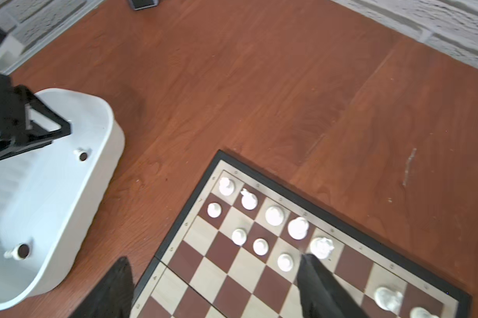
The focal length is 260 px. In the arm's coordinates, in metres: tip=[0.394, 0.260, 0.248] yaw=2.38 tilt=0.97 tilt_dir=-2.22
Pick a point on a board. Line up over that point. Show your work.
Board: at (216, 305)
Going straight down, the gripper lands at: (244, 270)
Offset right in the image ≈ -0.032 m
Offset up in the image ≈ -0.030 m
Image right, in the arm's axes = (cos(yaw), sin(yaw)) = (cos(2.38), sin(2.38)) = (-0.724, 0.690)
Image up, in the arm's axes = (-sin(yaw), cos(yaw)) = (-0.690, -0.724)
Move = offset right × image right + offset up × image up = -0.032 × (-0.724, 0.690) + (-0.030) × (-0.690, -0.724) = (0.044, 0.000) m
Goal = tip + move = (0.394, 0.260) + (0.044, 0.000) = (0.438, 0.260) m
Length of the move = √(0.044² + 0.000²) = 0.044 m
Lined up to begin with (within 0.02 m)? 0.044 ≥ 0.02, so no
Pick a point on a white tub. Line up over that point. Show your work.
White tub: at (29, 198)
Going straight down, the gripper lands at: (244, 270)
Offset right in the image ≈ -0.312 m
Offset up in the image ≈ 0.091 m
Image right, in the arm's axes = (cos(yaw), sin(yaw)) = (cos(2.38), sin(2.38)) = (-0.724, 0.690)
Image up, in the arm's axes = (-sin(yaw), cos(yaw)) = (-0.690, -0.724)
Move = offset right × image right + offset up × image up = -0.312 × (-0.724, 0.690) + 0.091 × (-0.690, -0.724) = (0.163, -0.281) m
Goal = tip + move = (0.394, 0.260) + (0.163, -0.281) = (0.557, -0.021) m
Length of the move = √(0.163² + (-0.281)²) = 0.325 m
Lined up to begin with (within 0.02 m)? 0.325 ≥ 0.02, so no
